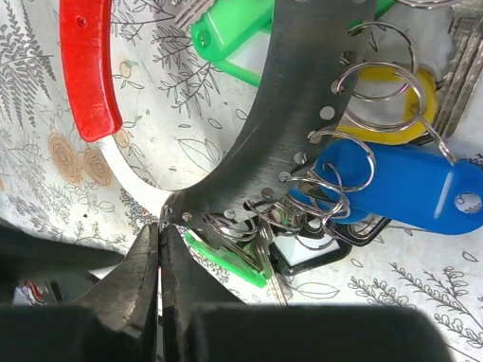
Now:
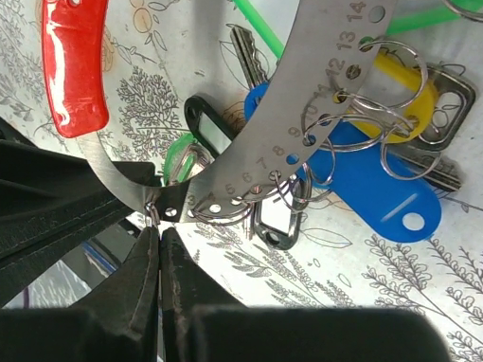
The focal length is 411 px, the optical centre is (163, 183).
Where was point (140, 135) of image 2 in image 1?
hidden
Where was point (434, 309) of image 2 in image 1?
hidden
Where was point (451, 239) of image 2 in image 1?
[411, 264]
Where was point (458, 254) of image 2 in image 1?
[424, 277]
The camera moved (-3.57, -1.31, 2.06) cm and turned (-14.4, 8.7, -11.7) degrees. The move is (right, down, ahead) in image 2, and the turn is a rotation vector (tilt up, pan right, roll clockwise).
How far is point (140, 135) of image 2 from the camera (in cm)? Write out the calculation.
Match in image 1: hidden, so can't triangulate
Depth by eye ≈ 23.1 cm
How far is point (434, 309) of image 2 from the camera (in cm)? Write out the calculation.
Match in image 1: hidden, so can't triangulate
Depth by eye ≈ 14.9 cm
